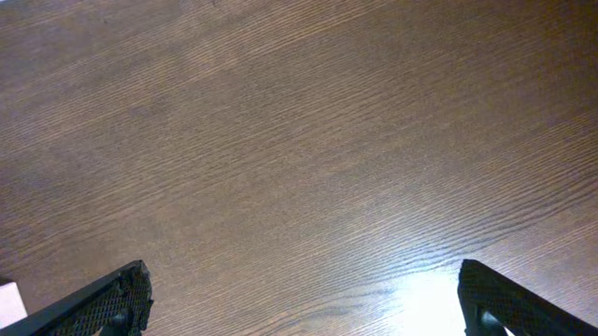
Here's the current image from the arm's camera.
point (372, 97) depth estimate (centimetres) = 31.5
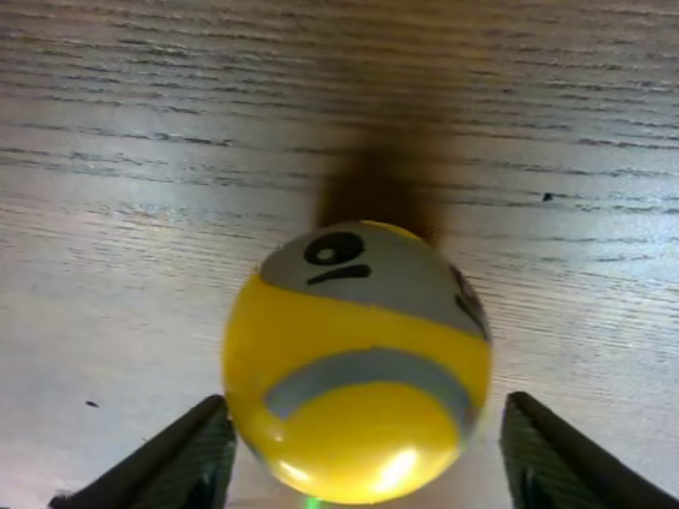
point (81, 33) depth estimate (centimetres) = 9.6
